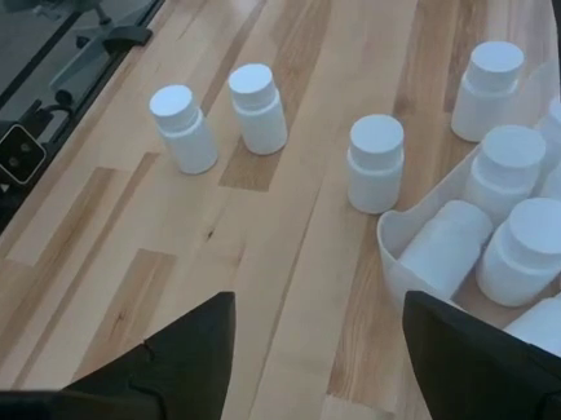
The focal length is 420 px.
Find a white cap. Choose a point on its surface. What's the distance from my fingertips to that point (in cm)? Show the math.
Where the fingertips would meet: pixel (322, 306), depth ≈ 10.9 cm
White cap: pixel (378, 135), depth ≈ 28.1 cm
Ahead = object depth − fingertip depth = 28.1 − 10.9 = 17.2 cm
Right of the fingertips ≈ 5.4 cm
Down from the fingertips ≈ -8.6 cm
Total distance = √(ahead² + right² + down²) = √(17.2² + 5.4² + (-8.6)²) = 20.0 cm
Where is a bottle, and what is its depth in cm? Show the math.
Pixel: (182, 128)
Opposite edges: (163, 88), (204, 171)
Span in the image = √((204 − 163)² + (171 − 88)²) = 93 px
Real span ≈ 7.7 cm
Distance from the camera = focal length × real span ÷ span in the image = 420 × 7.7 ÷ 93 = 34.8 cm
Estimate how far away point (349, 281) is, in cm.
30.5
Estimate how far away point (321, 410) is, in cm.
26.3
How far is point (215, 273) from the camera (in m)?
0.325
